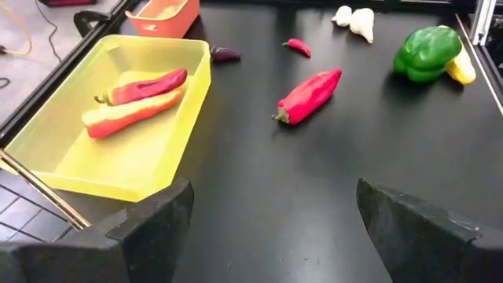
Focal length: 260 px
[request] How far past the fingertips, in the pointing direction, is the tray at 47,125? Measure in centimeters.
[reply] 22.2
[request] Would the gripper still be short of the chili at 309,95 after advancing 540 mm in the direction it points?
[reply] nope
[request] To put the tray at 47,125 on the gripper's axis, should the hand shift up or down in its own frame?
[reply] down
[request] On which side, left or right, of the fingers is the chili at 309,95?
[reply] right
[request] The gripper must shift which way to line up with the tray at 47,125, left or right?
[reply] left
